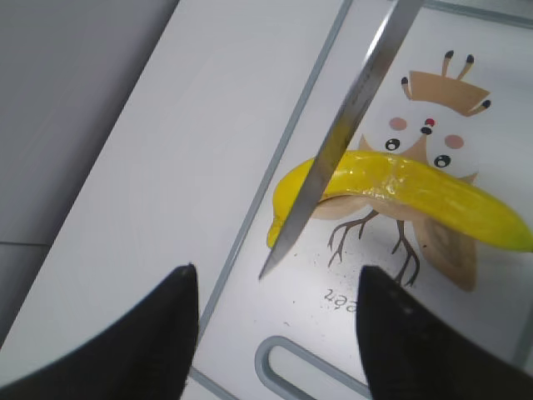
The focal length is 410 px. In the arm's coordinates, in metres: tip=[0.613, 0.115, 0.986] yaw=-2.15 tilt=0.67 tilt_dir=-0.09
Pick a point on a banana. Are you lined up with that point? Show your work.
Banana: at (371, 174)
Where the gripper would land, going straight down: (368, 289)
Offset right in the picture ≈ 0.010 m
Offset up in the picture ≈ 0.080 m
Picture right, in the arm's axes = (cos(yaw), sin(yaw)) = (cos(-2.15), sin(-2.15)) = (-0.547, -0.837)
Picture up, in the arm's axes = (-sin(yaw), cos(yaw)) = (0.837, -0.547)
Move = offset right × picture right + offset up × picture up = 0.010 × (-0.547, -0.837) + 0.080 × (0.837, -0.547) = (0.061, -0.052) m
Target = tip + move = (0.613, 0.115) + (0.061, -0.052) = (0.674, 0.063) m
Distance to move = √(0.061² + (-0.052)²) = 0.080 m
Lined up (within 0.02 m)? 0.080 ≥ 0.02, so no
